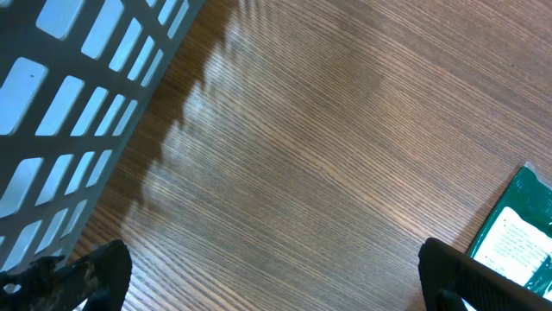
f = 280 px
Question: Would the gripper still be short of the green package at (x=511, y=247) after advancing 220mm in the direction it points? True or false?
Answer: false

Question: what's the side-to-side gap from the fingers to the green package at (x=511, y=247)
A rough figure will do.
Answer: right 200mm

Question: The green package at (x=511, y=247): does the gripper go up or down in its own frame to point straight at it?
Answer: down

